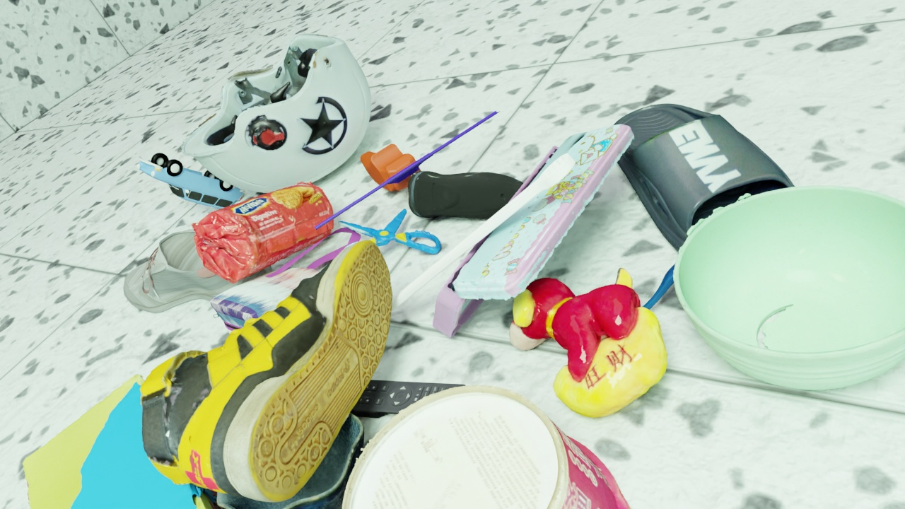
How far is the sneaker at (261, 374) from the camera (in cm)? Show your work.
Edges: (144, 448), (391, 295)
Actual size parallel to the image plane ≈ 22.2 cm
Apparent size = √((391 − 144)² + (448 − 295)²) = 291 px
Focal length ≈ 650 px
Depth = focal length × actual size ÷ apparent size = 650 × 22.2 ÷ 291 = 49.6 cm
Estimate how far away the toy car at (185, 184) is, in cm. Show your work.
Edges: (139, 162), (235, 203)
Actual size parallel to the image plane ≈ 15.1 cm
Apparent size = √((235 − 139)² + (203 − 162)²) = 104 px
Depth = focal length × actual size ÷ apparent size = 650 × 15.1 ÷ 104 = 94.4 cm
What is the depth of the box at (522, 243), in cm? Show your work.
Edges: (616, 124), (448, 336)
Actual size parallel to the image plane ≈ 23.5 cm
Apparent size = √((616 − 448)² + (336 − 124)²) = 270 px
Depth = focal length × actual size ÷ apparent size = 650 × 23.5 ÷ 270 = 56.6 cm
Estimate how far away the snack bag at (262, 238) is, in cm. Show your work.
Edges: (199, 257), (327, 197)
Actual size parallel to the image plane ≈ 16.0 cm
Apparent size = √((327 − 199)² + (257 − 197)²) = 141 px
Depth = focal length × actual size ÷ apparent size = 650 × 16.0 ÷ 141 = 73.8 cm
